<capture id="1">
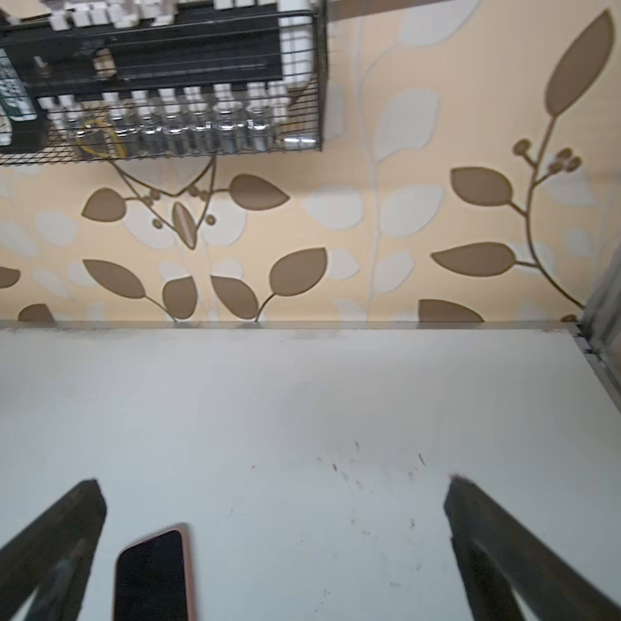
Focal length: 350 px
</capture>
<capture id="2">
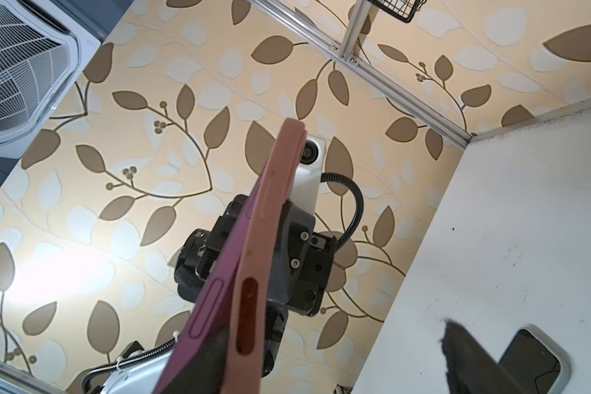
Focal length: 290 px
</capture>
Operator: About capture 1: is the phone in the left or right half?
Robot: left
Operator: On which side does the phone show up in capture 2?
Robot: right
